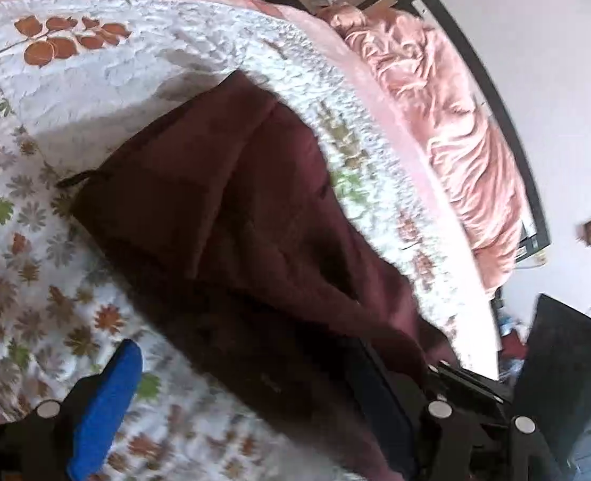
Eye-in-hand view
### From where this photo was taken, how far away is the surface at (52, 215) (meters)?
0.119 meters

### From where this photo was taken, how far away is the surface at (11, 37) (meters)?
0.109 meters

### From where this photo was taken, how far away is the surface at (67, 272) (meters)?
0.118 meters

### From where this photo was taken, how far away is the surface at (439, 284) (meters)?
0.579 meters

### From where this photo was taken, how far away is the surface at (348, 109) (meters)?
0.530 meters

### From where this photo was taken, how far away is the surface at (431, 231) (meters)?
0.682 meters

